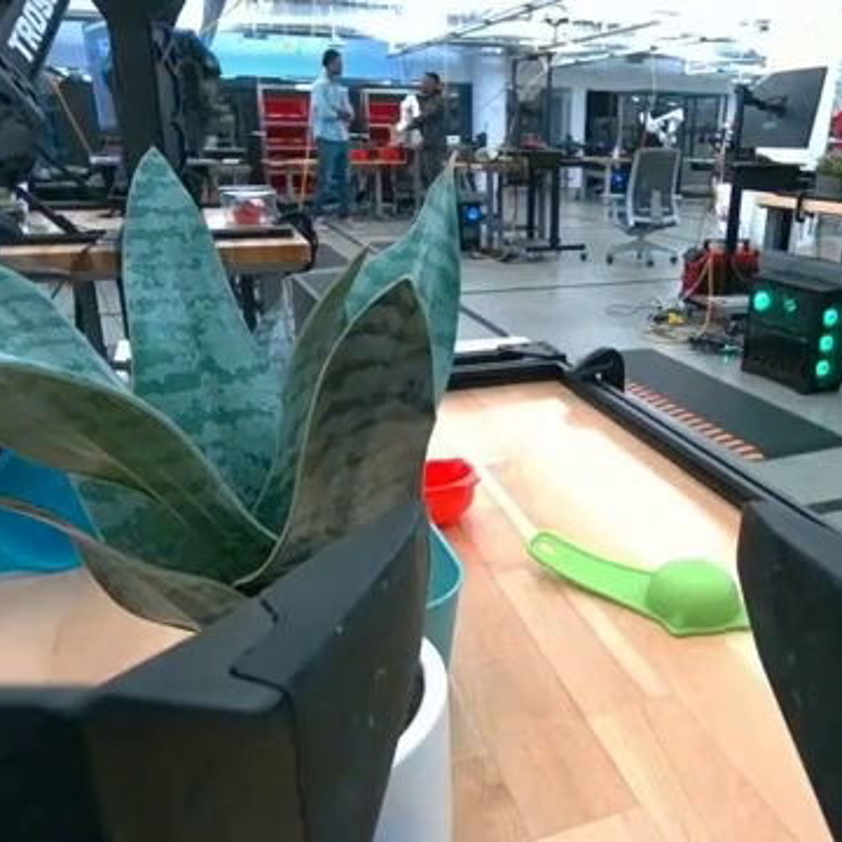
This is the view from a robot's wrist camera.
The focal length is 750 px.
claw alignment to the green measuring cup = right by 7.8 cm, down by 18.1 cm
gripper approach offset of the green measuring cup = 25.6 cm
